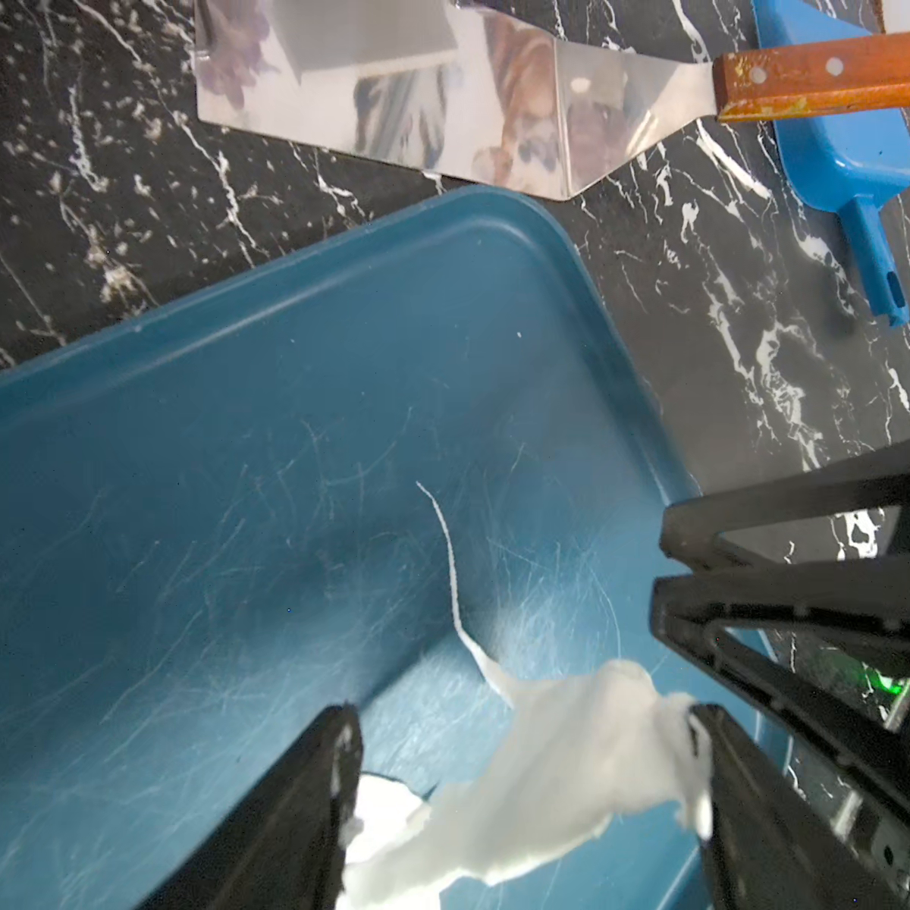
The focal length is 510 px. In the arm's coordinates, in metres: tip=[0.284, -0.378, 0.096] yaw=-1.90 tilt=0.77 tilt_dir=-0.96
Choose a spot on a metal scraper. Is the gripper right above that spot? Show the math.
Metal scraper: pixel (535, 111)
Going straight down, the gripper lands at: (410, 645)
Offset right in the picture ≈ 0.048 m
Offset up in the picture ≈ 0.192 m
Picture right, in the arm's axes = (cos(yaw), sin(yaw)) = (cos(-1.90), sin(-1.90)) = (-0.323, -0.946)
Picture up, in the arm's axes = (-sin(yaw), cos(yaw)) = (0.946, -0.323)
Move = offset right · picture right + offset up · picture up = 0.048 · (-0.323, -0.946) + 0.192 · (0.946, -0.323) = (0.166, -0.107) m
New position = tip + move = (0.284, -0.378) + (0.166, -0.107) = (0.450, -0.485) m
Distance to move = √(0.166² + (-0.107)²) = 0.197 m
Lined up (within 0.02 m)? 0.197 ≥ 0.02, so no
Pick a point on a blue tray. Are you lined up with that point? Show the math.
Blue tray: pixel (130, 557)
Going straight down, the gripper lands at: (410, 645)
Offset right in the picture ≈ -0.073 m
Offset up in the picture ≈ 0.029 m
Picture right, in the arm's axes = (cos(yaw), sin(yaw)) = (cos(-1.90), sin(-1.90)) = (-0.323, -0.946)
Picture up, in the arm's axes = (-sin(yaw), cos(yaw)) = (0.946, -0.323)
Move = offset right · picture right + offset up · picture up = -0.073 · (-0.323, -0.946) + 0.029 · (0.946, -0.323) = (0.051, 0.060) m
New position = tip + move = (0.284, -0.378) + (0.051, 0.060) = (0.335, -0.318) m
Distance to move = √(0.051² + 0.060²) = 0.079 m
Lined up (within 0.02 m)? 0.079 ≥ 0.02, so no
